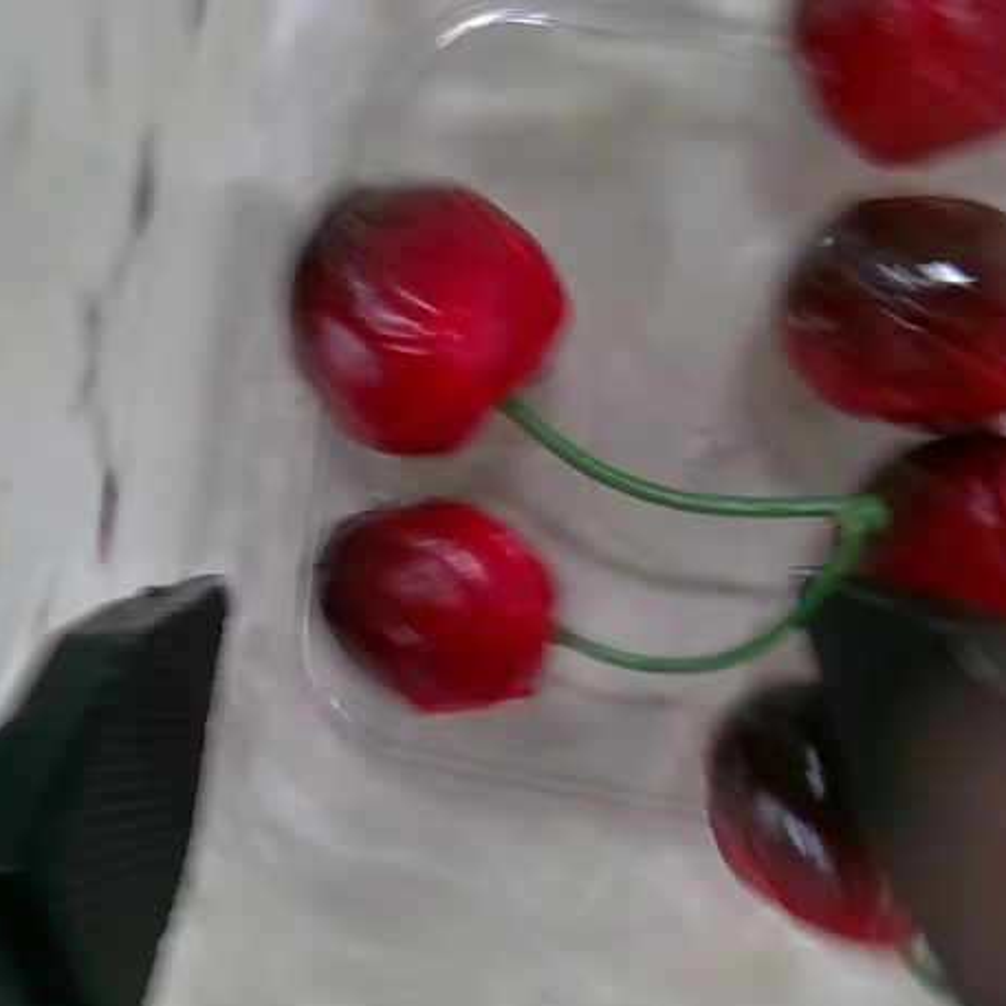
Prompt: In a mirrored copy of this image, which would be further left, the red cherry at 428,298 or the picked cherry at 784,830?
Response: the picked cherry

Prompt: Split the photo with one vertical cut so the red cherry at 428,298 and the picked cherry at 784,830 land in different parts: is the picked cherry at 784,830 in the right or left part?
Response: right

